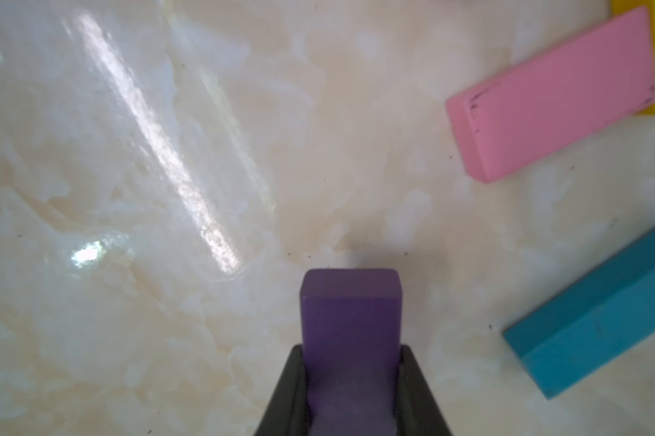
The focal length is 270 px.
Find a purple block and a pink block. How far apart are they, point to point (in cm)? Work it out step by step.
Purple block: at (349, 300), depth: about 7.6 cm
Pink block: at (588, 84), depth: about 8.8 cm
Offset in the image plane: about 9.9 cm
Depth offset = 8.8 - 7.6 = 1.2 cm
Total distance = sqrt(offset in the image plane^2 + depth offset^2) = sqrt(9.9^2 + 1.2^2) = 10.0 cm
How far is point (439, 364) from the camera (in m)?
0.132
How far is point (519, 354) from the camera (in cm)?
11.6
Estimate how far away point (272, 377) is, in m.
0.125
